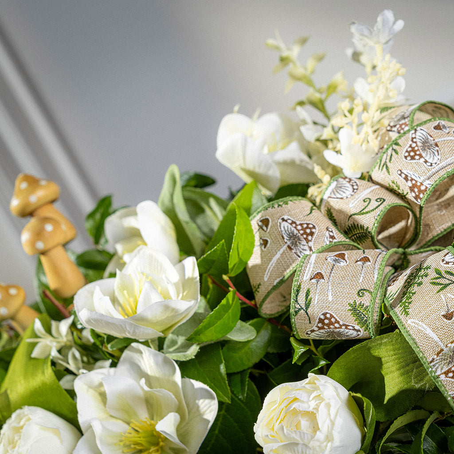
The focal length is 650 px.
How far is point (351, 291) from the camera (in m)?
0.40
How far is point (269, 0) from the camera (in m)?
0.72
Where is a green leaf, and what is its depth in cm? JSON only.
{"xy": [384, 374], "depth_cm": 40.4}
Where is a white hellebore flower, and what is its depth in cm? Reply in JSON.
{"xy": [141, 297], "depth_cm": 42.8}
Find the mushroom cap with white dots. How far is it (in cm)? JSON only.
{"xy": [32, 194], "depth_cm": 53.8}
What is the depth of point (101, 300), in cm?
43.9
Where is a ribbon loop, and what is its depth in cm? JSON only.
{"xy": [286, 248], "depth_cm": 44.8}
